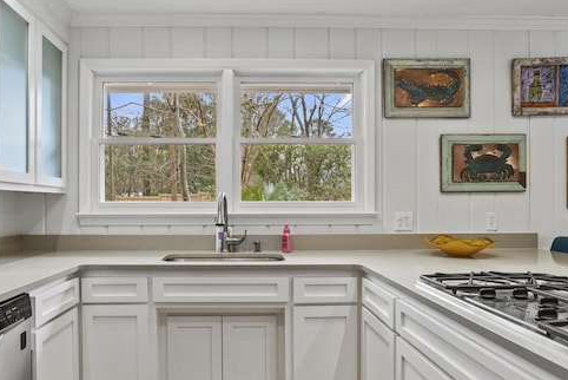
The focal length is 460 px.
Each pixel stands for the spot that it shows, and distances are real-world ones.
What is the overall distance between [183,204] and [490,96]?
199 centimetres

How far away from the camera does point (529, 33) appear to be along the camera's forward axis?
2.94 metres

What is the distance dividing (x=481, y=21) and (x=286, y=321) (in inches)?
83.9

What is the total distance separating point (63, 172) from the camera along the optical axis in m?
2.59

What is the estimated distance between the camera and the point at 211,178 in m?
2.84

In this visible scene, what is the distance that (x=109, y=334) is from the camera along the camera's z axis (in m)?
2.11

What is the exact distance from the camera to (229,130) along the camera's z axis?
9.11 feet

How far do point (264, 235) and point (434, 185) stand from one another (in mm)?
1077

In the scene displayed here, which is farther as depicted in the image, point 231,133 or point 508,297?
point 231,133

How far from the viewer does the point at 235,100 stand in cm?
283

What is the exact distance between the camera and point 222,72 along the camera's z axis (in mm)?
2784

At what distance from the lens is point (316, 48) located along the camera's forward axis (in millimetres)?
2825

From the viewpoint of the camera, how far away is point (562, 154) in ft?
9.55

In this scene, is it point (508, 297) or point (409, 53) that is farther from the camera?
point (409, 53)

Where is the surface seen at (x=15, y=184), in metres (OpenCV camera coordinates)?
(-1.23, -0.03, 2.01)

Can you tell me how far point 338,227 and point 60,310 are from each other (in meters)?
1.61

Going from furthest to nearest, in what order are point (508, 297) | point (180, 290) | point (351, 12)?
1. point (351, 12)
2. point (180, 290)
3. point (508, 297)

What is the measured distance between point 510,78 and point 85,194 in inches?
105

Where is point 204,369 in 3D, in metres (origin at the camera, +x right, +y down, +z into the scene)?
(-0.40, 0.91, 2.24)

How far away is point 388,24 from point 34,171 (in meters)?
2.18

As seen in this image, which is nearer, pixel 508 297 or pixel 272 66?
pixel 508 297

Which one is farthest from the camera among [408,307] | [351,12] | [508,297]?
[351,12]

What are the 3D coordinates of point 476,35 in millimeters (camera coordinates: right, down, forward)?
(1163, -931, 2910)
